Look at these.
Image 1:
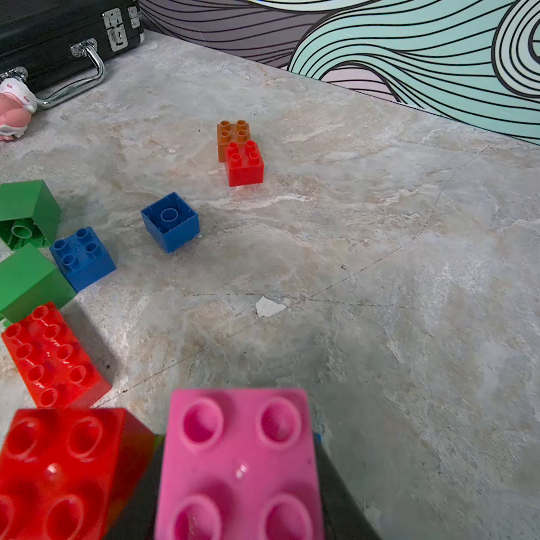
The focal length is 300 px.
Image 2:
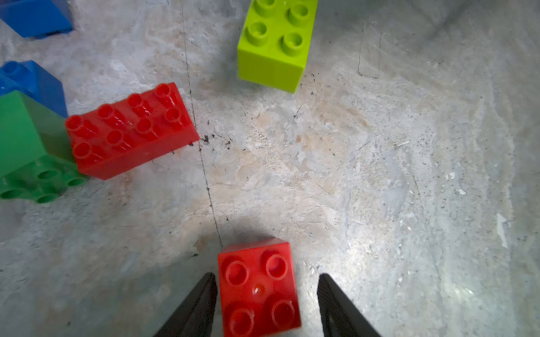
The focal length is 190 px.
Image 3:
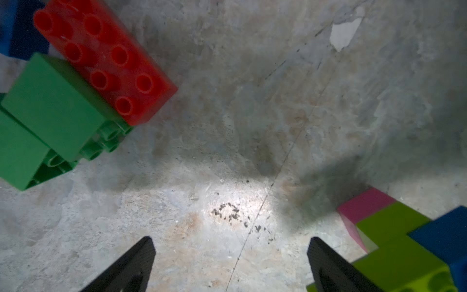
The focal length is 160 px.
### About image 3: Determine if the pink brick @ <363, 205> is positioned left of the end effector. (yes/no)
No

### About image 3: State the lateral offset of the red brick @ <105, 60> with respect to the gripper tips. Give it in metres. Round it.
Left: 0.07 meters

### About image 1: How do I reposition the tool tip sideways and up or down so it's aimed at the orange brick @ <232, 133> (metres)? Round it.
Left: 0.00 meters; up: 0.06 meters

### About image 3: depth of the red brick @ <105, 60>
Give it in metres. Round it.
Around 0.09 meters

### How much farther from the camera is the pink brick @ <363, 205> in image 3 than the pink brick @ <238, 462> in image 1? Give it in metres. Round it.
0.06 meters

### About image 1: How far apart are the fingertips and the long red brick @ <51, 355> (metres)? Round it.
Around 0.13 meters

